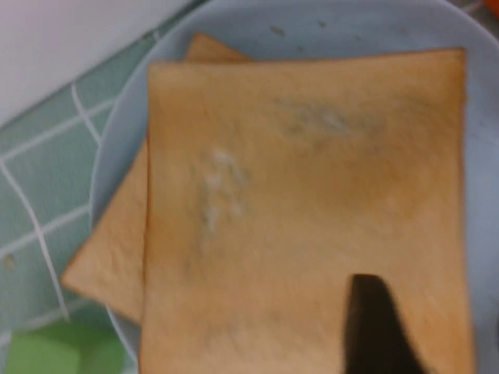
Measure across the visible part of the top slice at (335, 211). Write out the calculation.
Actual size ≈ 11.3 cm
Edge pixels: (148, 211), (462, 211)
Size in the image = 462 - 148 = 314 px
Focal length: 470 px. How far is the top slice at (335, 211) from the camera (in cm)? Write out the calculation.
Distance from the camera = focal length * actual size / size in the image = 470 * 11.3 / 314 = 16.9 cm
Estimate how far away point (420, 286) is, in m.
0.16
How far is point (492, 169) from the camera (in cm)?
18.6
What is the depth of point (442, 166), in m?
0.16
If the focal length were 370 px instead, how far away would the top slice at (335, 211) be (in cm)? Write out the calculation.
Distance from the camera = focal length * actual size / size in the image = 370 * 11.3 / 314 = 13.3 cm
